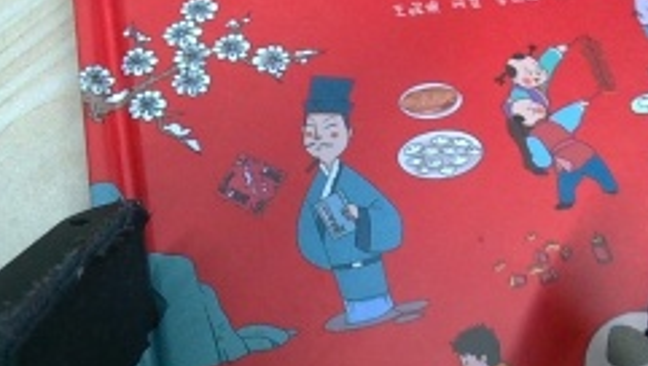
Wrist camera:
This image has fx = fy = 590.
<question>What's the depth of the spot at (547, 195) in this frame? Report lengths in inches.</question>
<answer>4.1 inches</answer>
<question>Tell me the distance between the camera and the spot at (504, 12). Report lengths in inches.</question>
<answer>4.8 inches</answer>
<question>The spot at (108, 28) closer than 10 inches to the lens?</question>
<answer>yes</answer>
